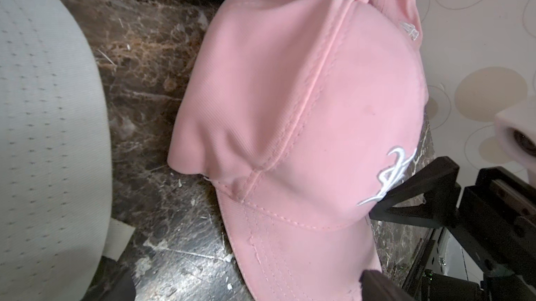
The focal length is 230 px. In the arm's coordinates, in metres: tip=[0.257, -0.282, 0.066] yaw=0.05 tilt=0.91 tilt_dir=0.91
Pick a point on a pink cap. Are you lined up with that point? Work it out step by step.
Pink cap: at (300, 117)
Spot straight below the gripper: (184, 253)
Error right in the image ≈ 0.020 m
Error up in the image ≈ 0.065 m
Image right, in the arm's axes = (cos(yaw), sin(yaw)) = (cos(0.05), sin(0.05)) = (0.999, 0.050)
Image up, in the arm's axes = (-sin(yaw), cos(yaw)) = (-0.050, 0.999)
Move = error right · image right + error up · image up = 0.020 · (0.999, 0.050) + 0.065 · (-0.050, 0.999) = (0.017, 0.066) m
Goal = tip + move = (0.257, -0.282) + (0.017, 0.066) = (0.274, -0.216) m
Length of the move = √(0.017² + 0.066²) = 0.068 m
Lined up (within 0.02 m)? 0.068 ≥ 0.02, so no
